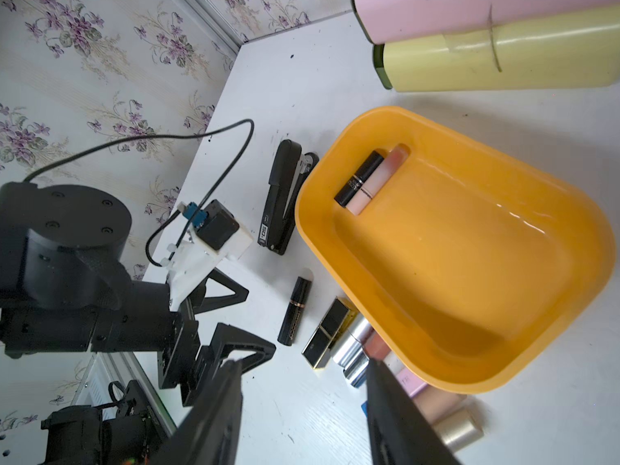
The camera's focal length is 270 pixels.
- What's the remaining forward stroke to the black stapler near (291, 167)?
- 31.3 cm
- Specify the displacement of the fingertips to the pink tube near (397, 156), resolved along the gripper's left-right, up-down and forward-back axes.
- Right 11.3 cm / up 0.5 cm / forward 25.5 cm
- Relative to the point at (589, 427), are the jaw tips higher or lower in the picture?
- Higher
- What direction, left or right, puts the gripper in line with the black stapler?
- Left
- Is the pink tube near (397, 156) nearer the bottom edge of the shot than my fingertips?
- No
